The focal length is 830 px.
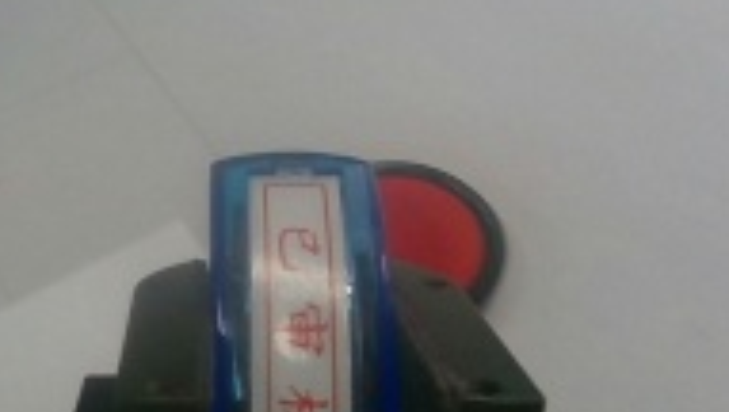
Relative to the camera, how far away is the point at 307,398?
0.08 metres

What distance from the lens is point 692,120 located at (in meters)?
0.33

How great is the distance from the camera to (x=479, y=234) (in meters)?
0.28

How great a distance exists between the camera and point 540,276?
28.0 centimetres

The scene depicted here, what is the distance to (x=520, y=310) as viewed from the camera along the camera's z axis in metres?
0.27

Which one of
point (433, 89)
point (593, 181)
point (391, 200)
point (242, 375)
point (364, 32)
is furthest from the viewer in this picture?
point (364, 32)

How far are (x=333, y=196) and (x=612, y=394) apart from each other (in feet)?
0.60

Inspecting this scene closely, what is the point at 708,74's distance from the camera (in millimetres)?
346

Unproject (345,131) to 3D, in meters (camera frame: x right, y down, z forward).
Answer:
(-0.008, -0.028, 0.321)

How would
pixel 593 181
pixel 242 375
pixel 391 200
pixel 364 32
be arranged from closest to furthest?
pixel 242 375
pixel 391 200
pixel 593 181
pixel 364 32

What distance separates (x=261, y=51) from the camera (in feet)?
1.15

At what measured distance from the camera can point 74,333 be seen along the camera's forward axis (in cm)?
25.8

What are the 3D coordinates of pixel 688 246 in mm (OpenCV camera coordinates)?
(103, 14, 291)

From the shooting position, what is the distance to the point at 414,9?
369 millimetres

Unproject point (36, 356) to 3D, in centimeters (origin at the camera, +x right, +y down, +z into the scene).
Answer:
(-10.6, 4.8, 25.2)

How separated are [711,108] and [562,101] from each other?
5.2 centimetres

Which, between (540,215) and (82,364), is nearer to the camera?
(82,364)

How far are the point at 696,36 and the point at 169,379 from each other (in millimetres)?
330

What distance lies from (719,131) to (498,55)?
8.4 centimetres

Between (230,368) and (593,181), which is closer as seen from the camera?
(230,368)

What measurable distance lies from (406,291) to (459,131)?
0.751ft

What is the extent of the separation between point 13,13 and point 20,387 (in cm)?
19.5

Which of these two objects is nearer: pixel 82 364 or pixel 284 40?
pixel 82 364
